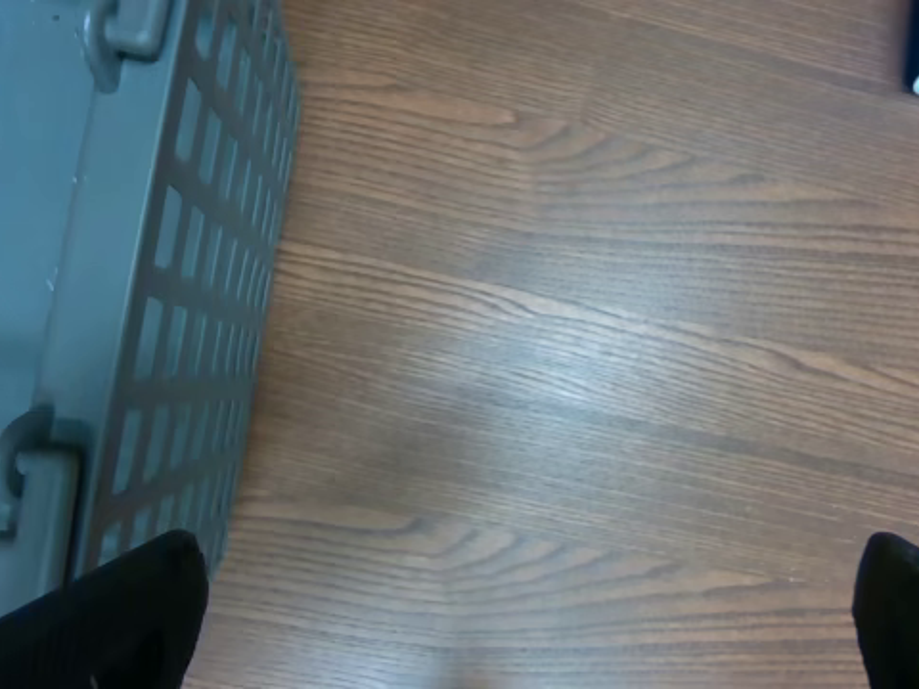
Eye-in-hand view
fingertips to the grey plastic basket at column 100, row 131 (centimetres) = 17
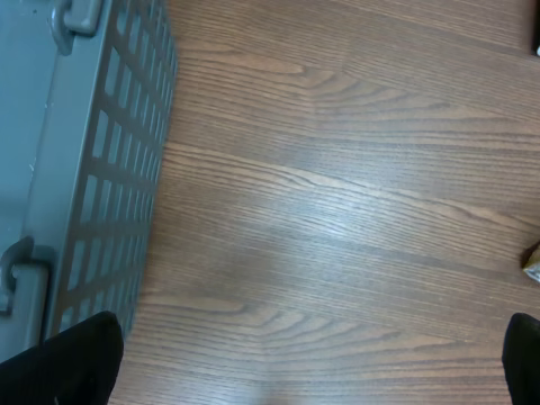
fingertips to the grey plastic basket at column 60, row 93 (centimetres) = 16
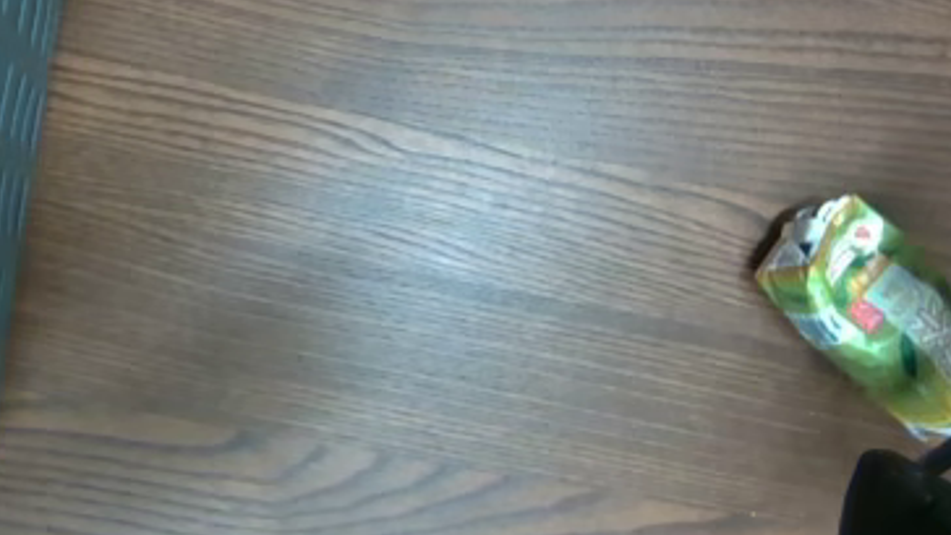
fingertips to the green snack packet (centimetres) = 39
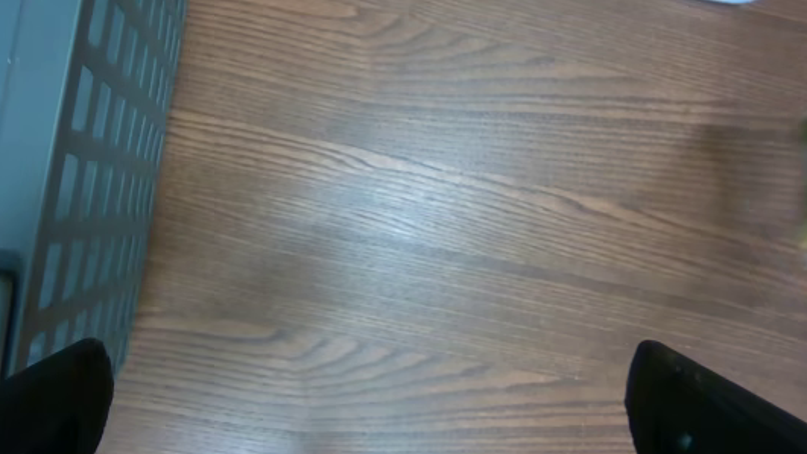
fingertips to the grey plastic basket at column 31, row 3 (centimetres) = 17
